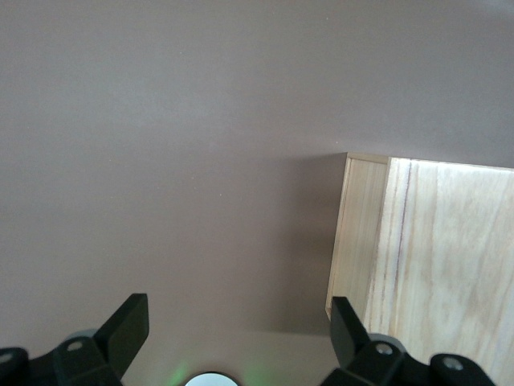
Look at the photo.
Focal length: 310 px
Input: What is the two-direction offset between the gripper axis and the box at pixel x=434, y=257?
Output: Right: 10.3 inches / down: 2.0 inches.
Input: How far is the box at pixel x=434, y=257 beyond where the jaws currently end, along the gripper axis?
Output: 11.0 inches.
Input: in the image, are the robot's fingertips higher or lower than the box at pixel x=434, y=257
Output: Lower.
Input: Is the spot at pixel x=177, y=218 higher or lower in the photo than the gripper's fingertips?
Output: Higher.
